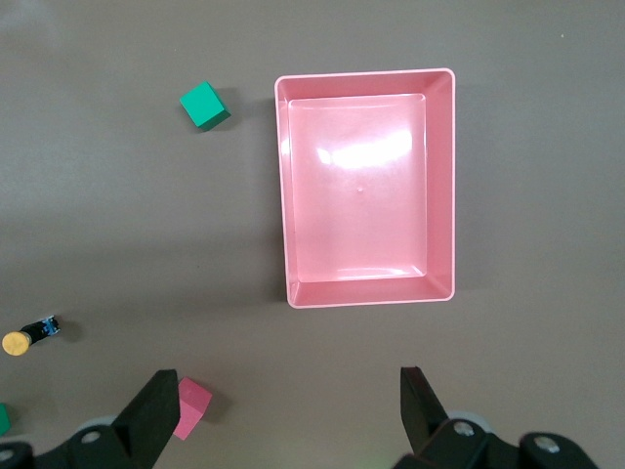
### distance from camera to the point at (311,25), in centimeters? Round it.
58cm

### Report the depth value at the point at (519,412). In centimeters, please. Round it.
68cm

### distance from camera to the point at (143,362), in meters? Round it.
0.67m

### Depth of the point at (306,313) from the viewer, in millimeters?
652mm

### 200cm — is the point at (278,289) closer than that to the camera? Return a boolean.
true

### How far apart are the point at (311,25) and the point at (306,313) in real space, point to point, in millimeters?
464mm

